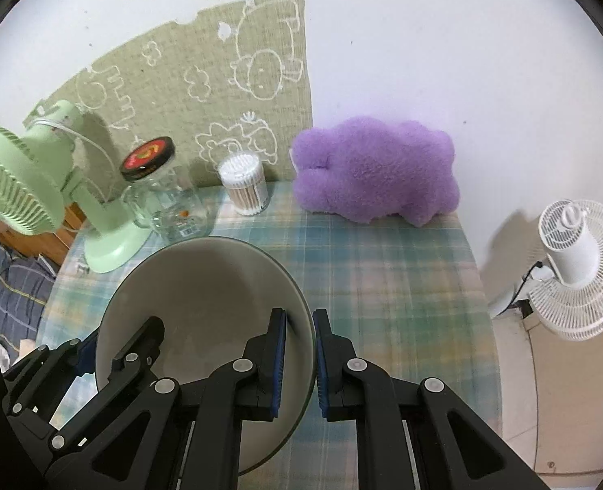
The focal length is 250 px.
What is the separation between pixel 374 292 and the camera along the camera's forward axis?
0.866 ft

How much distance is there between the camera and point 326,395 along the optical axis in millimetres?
70

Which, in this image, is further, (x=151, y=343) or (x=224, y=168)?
(x=224, y=168)

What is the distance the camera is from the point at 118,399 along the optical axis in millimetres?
69

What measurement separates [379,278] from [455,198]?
0.157 m

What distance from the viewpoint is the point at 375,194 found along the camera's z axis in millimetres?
283

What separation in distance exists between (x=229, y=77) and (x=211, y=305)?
0.277 m

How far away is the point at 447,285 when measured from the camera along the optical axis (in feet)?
0.847

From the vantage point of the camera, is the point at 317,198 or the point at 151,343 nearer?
the point at 151,343

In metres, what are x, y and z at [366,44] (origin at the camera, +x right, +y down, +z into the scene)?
(0.077, -0.237, 0.218)

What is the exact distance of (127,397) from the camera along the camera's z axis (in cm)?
7.3

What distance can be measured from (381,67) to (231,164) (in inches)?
9.08

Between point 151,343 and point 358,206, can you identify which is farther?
point 358,206

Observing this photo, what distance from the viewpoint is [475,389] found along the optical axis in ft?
0.597

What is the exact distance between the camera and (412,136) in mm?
262

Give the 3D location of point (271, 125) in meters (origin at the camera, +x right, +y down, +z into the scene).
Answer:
(-0.042, -0.167, 0.321)

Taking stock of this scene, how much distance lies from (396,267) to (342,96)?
8.90 inches
